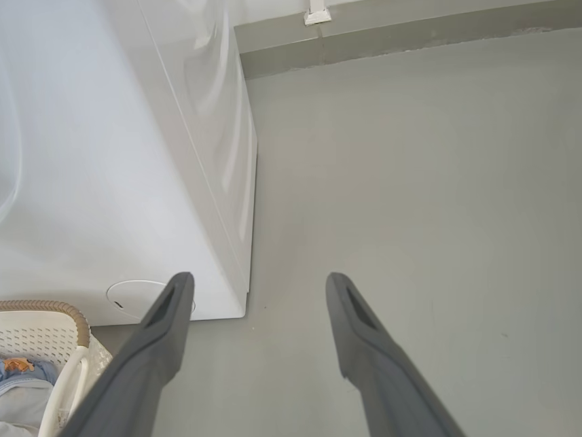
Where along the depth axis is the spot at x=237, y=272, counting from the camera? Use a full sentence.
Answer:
Measured from the camera, the spot at x=237, y=272 is 15.5 inches away.
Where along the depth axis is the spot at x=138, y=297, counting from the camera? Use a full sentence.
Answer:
Measured from the camera, the spot at x=138, y=297 is 14.5 inches away.
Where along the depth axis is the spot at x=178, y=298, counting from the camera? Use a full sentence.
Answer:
Measured from the camera, the spot at x=178, y=298 is 3.1 inches away.
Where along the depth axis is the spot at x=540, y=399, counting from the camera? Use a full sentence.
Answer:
Measured from the camera, the spot at x=540, y=399 is 13.8 inches away.
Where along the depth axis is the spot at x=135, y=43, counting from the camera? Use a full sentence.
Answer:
Measured from the camera, the spot at x=135, y=43 is 7.4 inches away.
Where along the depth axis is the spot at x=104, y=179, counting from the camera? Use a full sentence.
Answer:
Measured from the camera, the spot at x=104, y=179 is 9.3 inches away.
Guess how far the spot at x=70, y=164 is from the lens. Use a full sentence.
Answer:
The camera depth at the spot at x=70, y=164 is 8.8 inches.
